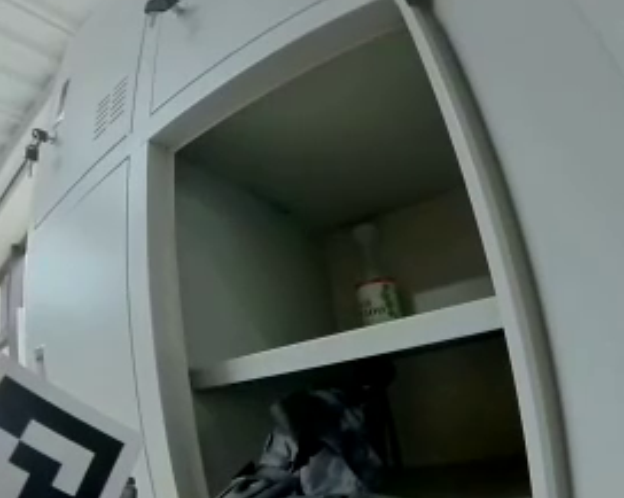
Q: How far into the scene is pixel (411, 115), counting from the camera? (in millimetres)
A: It's roughly 344 millimetres from the lens.
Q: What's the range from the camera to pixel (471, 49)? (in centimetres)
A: That's 16.4 centimetres.
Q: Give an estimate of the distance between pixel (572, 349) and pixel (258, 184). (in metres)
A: That's roughly 0.380 metres.
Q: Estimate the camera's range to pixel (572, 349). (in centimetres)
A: Looks like 11.2 centimetres.
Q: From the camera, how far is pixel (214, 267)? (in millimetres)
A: Looks like 353 millimetres.
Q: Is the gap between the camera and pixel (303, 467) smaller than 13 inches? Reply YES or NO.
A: YES
